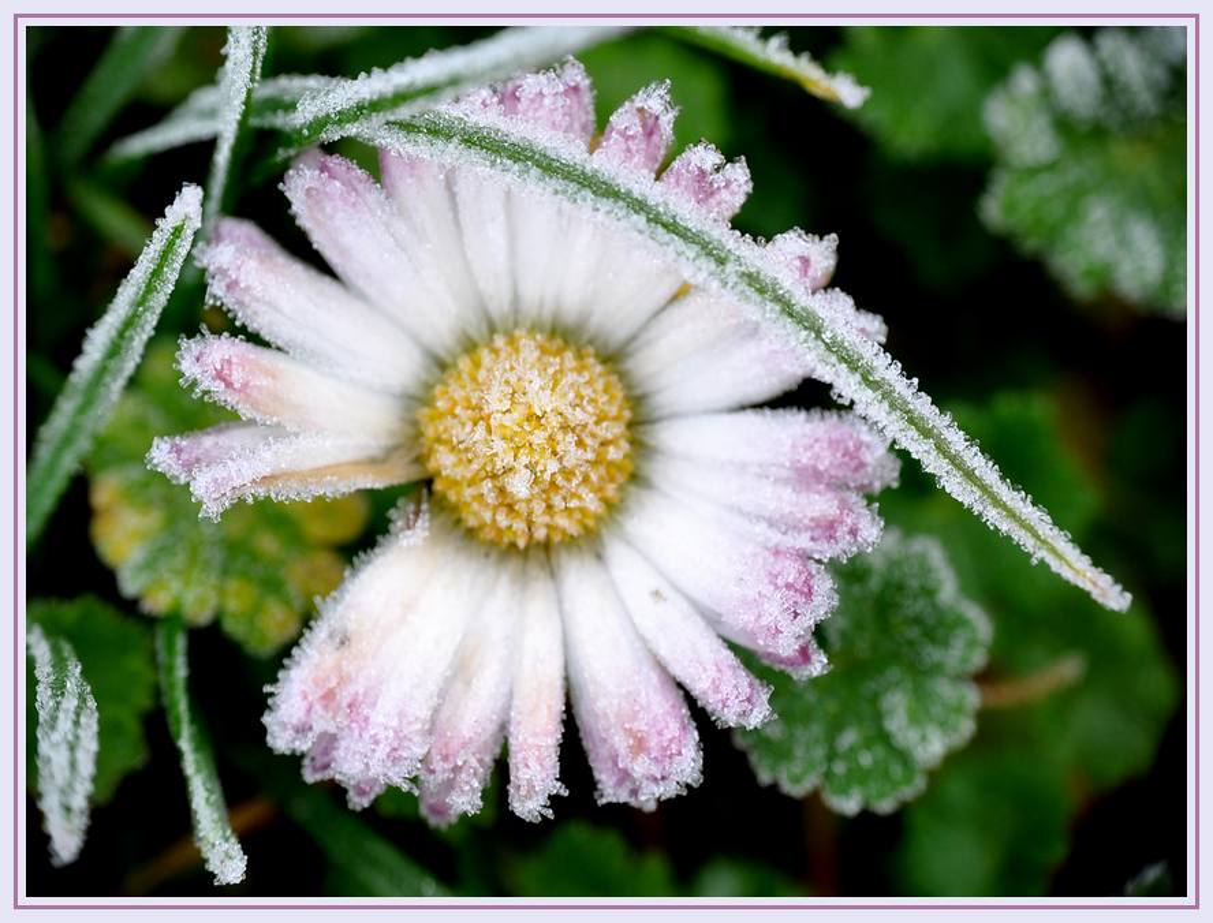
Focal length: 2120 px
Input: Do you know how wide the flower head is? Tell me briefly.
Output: Just about 0.9 in.
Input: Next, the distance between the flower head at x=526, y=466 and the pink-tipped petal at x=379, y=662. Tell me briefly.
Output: 0.3 in
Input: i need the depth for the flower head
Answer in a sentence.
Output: The flower head sits about 2.7 in away.
